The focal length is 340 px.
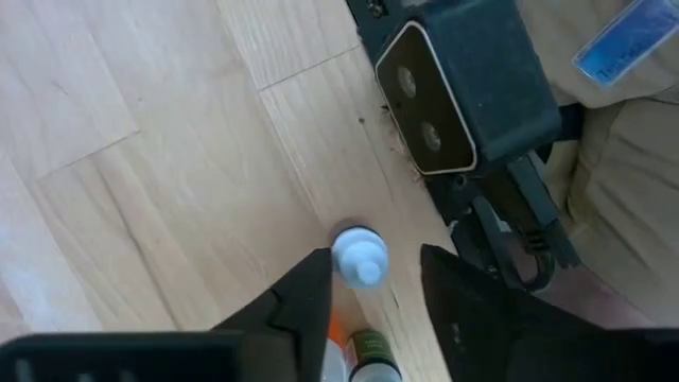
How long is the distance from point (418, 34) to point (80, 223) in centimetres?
13.6

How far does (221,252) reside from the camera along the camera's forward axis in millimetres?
133

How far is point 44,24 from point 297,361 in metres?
0.151

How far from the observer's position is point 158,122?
0.423 ft

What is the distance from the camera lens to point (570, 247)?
10.3cm

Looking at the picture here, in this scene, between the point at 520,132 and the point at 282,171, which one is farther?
the point at 282,171

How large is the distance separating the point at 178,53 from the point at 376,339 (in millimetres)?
131

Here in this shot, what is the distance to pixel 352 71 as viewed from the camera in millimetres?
132

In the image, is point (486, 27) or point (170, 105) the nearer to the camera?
point (486, 27)

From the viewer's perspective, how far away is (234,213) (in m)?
0.133

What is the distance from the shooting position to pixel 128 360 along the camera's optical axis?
35 millimetres

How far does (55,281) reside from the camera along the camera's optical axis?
13.0 cm

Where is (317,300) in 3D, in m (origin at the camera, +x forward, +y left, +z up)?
(0.078, 0.006, -0.024)

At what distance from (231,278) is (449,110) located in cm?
10.0

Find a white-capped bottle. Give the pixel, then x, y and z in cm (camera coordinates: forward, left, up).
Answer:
(360, 258), at (9.9, -0.5, -1.8)

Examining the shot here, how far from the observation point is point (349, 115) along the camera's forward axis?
0.133 metres

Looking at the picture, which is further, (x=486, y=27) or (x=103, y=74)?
(x=103, y=74)

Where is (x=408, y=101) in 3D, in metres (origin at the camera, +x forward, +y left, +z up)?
(0.107, -0.021, 0.029)
